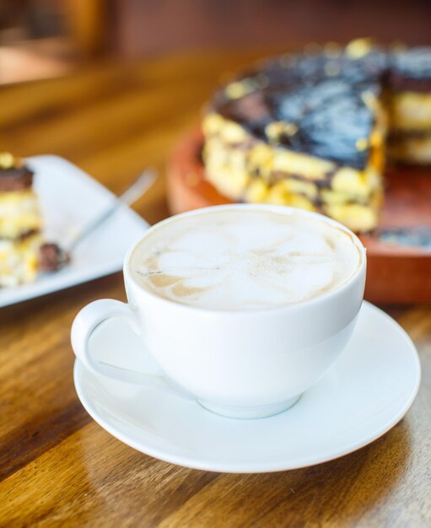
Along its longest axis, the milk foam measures 4 inches.
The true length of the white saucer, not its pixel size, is 5 inches.
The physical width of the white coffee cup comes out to 4 inches.
